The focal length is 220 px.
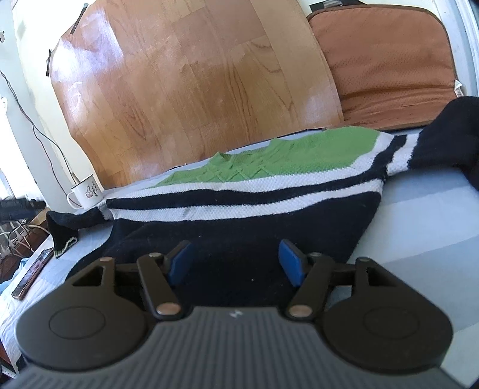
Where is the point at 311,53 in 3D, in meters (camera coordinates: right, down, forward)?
(0.126, -0.244, 0.318)

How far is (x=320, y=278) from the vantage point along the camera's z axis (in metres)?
0.074

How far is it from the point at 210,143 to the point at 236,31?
0.769 ft

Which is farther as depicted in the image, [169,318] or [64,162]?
[64,162]

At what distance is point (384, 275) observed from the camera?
0.069m

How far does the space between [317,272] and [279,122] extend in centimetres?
35.4

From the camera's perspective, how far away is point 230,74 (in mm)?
374

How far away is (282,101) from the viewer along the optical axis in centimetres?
37.1

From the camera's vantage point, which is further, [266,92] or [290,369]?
[266,92]

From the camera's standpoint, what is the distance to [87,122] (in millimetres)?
483

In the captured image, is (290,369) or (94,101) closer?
(290,369)

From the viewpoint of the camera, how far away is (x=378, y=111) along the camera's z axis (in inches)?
12.50

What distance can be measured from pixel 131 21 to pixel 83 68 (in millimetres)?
189

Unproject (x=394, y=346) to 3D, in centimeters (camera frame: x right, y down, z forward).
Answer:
(3.8, 3.7, 3.5)

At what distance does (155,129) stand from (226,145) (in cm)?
17.0

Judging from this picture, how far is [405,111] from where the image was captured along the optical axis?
0.298m

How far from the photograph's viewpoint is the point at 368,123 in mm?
327
